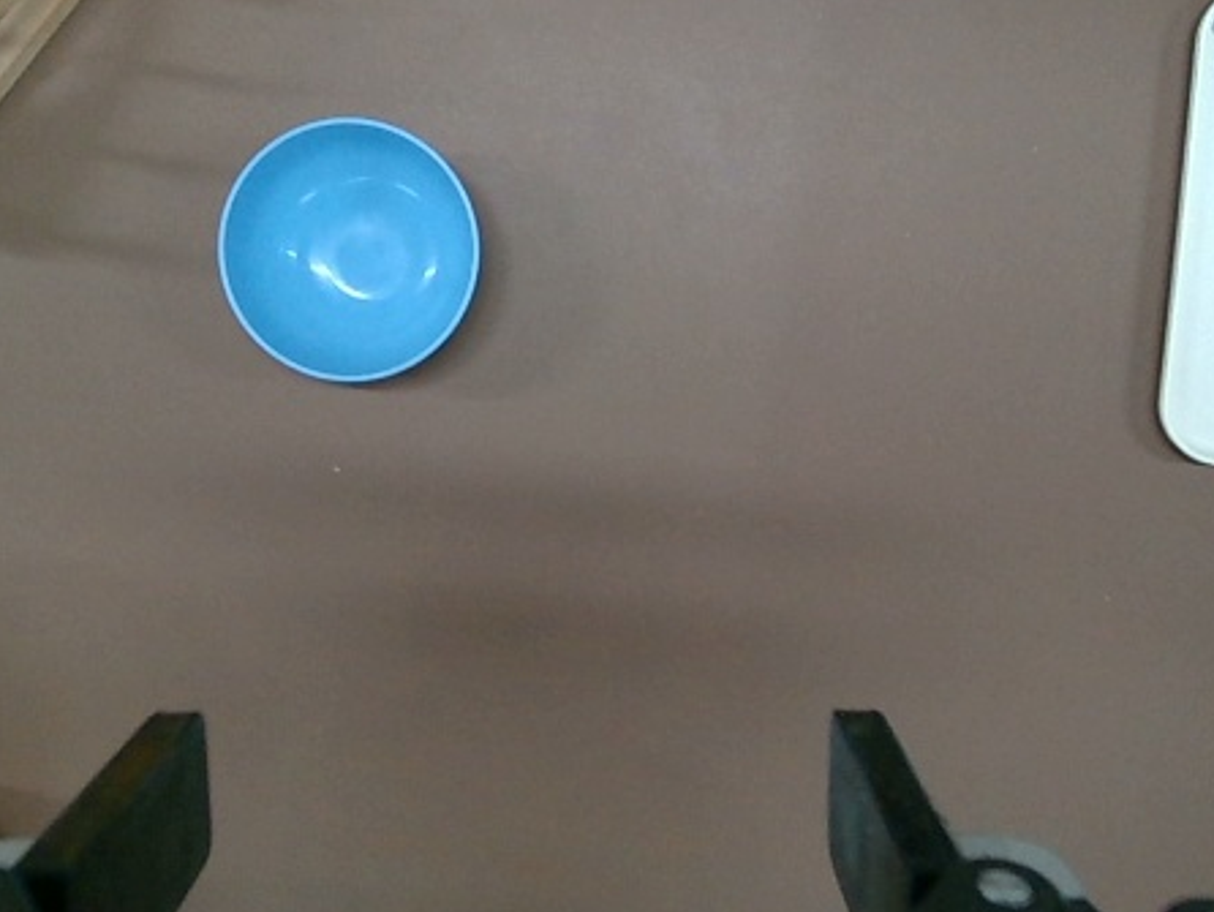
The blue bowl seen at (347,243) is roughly 13.5 cm across.
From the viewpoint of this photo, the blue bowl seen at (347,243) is 57.7 cm away.
